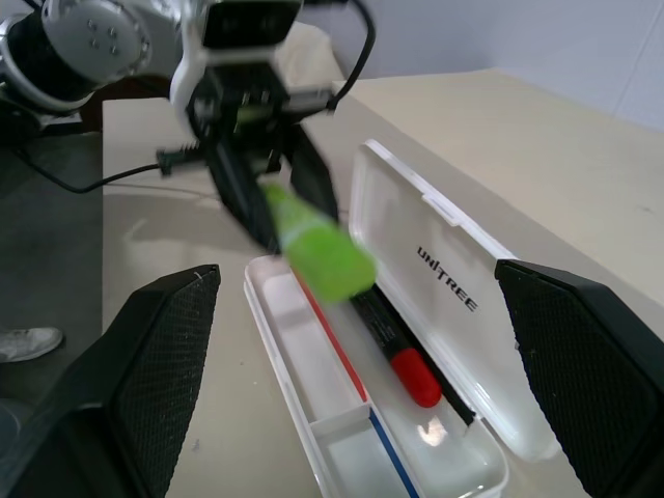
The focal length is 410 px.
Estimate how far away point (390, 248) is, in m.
0.28
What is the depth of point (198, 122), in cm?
21.1
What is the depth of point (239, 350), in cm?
25.8
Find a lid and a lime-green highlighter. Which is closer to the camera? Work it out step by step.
Lid: pixel (437, 258), depth ≈ 23.4 cm
Lime-green highlighter: pixel (337, 269), depth ≈ 16.7 cm
Comparison: 16.7 < 23.4
Closer to the camera: lime-green highlighter
